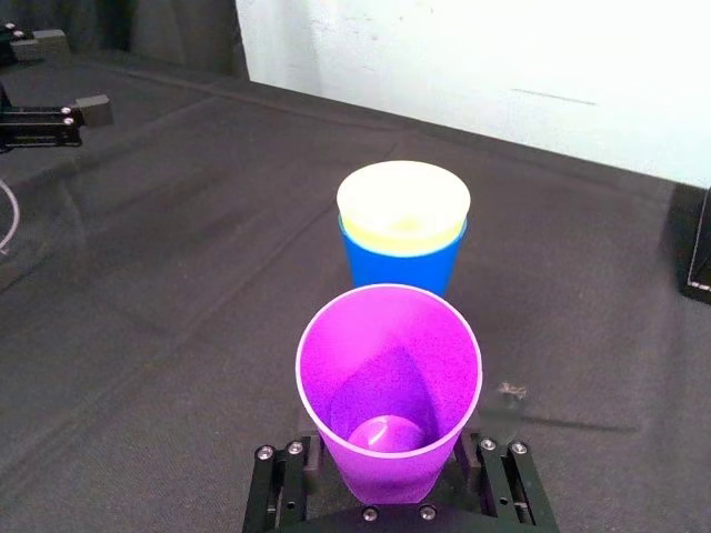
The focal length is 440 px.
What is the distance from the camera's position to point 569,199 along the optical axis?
365 mm

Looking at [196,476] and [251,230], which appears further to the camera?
[251,230]

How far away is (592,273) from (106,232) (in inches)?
14.60

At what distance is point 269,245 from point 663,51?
547mm

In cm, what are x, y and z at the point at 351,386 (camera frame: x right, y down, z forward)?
(-0.3, 4.7, 18.3)

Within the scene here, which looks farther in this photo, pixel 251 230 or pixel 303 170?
pixel 303 170

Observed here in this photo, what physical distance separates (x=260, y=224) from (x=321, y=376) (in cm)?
21.2

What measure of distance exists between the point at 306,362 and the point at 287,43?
0.85 meters

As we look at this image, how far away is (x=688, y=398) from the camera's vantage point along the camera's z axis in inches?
9.14

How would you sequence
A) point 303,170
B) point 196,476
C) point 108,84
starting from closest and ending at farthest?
point 196,476 → point 303,170 → point 108,84

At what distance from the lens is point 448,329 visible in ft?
0.53

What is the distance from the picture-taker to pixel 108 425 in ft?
0.76

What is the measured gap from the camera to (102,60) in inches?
26.20

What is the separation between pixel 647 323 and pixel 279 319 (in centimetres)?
23.0

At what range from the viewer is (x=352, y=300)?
16.3 cm

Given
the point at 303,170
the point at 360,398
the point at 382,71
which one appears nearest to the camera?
the point at 360,398

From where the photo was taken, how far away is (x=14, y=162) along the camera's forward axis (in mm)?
437

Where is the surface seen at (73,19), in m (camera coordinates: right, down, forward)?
(-0.437, -0.389, 0.663)

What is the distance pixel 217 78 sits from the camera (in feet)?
1.95

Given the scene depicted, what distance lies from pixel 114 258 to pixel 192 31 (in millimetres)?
610

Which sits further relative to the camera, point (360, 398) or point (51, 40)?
point (51, 40)

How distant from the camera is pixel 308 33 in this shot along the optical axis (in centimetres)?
80.9

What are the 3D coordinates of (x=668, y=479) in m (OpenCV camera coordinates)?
(0.144, 0.096, 0.203)
